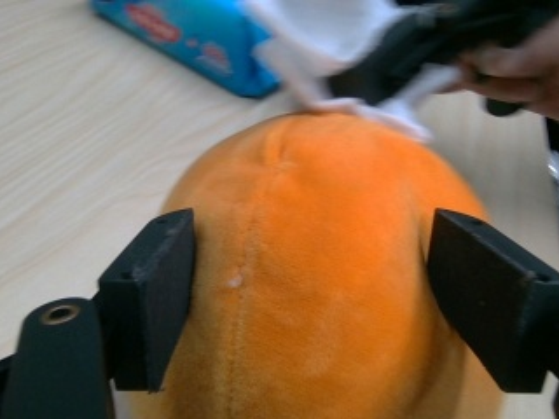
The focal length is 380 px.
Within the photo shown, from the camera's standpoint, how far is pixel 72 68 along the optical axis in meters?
0.29

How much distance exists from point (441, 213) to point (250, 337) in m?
0.05

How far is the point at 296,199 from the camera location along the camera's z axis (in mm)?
90

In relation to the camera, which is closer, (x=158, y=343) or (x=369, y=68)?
(x=158, y=343)

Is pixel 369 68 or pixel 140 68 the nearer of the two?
pixel 369 68

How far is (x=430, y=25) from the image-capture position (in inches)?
5.01

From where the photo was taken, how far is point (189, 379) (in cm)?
8.0

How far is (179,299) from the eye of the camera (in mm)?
80

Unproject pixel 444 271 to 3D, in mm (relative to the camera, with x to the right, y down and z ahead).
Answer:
(38, 14, 87)

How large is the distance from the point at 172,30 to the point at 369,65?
0.752ft

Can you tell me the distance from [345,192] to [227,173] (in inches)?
1.21

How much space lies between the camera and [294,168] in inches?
3.72

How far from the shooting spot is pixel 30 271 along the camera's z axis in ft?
0.58

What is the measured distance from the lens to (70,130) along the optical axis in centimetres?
24.4

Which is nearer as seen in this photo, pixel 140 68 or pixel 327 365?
pixel 327 365

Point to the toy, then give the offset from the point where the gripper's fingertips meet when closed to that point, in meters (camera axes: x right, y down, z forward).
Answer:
[320,262], offset (-0.001, 0.004, -0.031)

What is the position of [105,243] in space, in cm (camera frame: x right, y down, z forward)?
(-8.8, 1.7, 19.2)

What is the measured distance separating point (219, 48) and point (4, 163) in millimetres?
160
